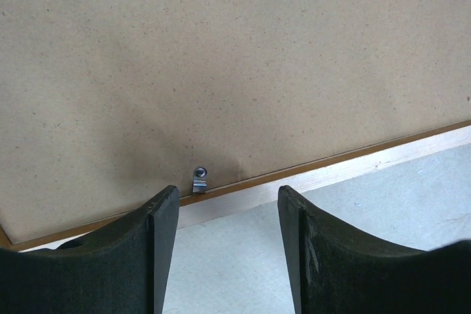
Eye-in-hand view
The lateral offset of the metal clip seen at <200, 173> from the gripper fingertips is 0.017 meters left.
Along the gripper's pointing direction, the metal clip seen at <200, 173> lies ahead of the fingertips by 0.020 meters.
